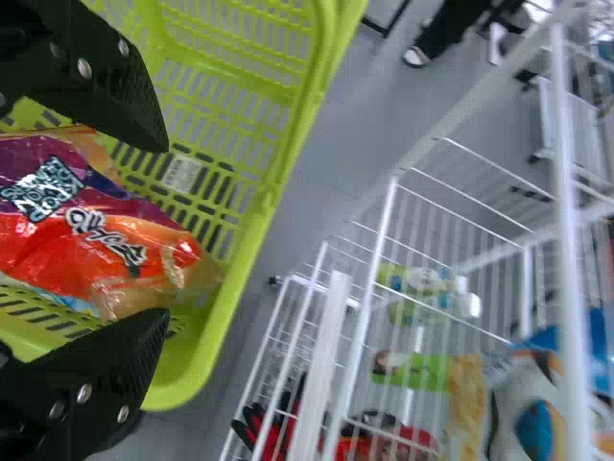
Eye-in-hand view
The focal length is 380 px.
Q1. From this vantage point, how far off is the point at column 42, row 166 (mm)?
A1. Roughly 270 mm.

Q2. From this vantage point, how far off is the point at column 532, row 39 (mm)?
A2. Roughly 345 mm.

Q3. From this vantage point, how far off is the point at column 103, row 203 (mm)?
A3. Roughly 283 mm.

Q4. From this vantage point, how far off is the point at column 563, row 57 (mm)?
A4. Roughly 312 mm.

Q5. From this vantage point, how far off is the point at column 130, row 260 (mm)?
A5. Roughly 260 mm.

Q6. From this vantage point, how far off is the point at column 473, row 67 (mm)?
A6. Roughly 1905 mm.

